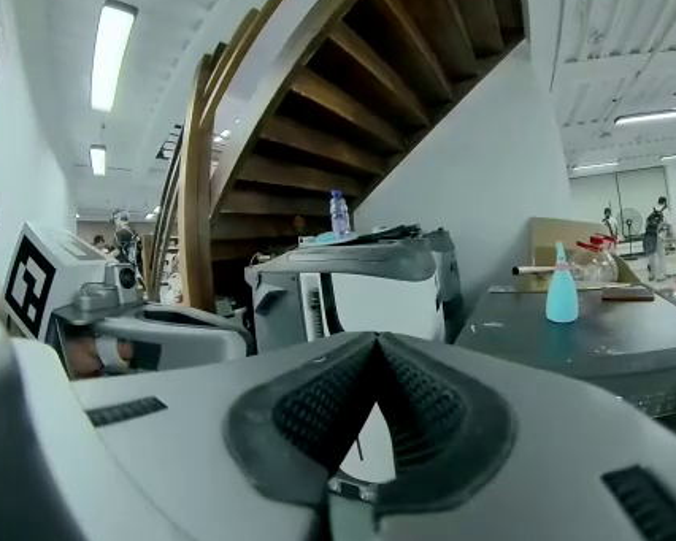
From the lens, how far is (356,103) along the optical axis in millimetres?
1197

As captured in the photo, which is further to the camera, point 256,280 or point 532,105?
point 532,105

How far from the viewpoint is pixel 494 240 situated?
152.3cm

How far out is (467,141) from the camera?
145.9 centimetres

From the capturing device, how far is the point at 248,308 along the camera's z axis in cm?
200.5

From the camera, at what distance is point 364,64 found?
0.877 meters

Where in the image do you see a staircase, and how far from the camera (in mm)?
[353,81], 1031 mm

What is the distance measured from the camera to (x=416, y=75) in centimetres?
111.6

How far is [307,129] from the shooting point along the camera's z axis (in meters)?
1.250

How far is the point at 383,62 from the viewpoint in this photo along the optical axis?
981 mm

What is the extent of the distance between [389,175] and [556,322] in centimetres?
170.2

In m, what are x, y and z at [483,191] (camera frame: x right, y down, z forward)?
(1.058, -0.553, 1.488)

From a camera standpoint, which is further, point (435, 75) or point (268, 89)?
point (435, 75)

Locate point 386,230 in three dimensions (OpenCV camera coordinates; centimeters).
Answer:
(17.0, -13.8, 83.6)

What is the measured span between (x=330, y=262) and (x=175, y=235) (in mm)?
1876

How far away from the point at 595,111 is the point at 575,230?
2692 mm

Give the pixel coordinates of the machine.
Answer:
[622, 351]

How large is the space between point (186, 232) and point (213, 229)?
0.291 meters
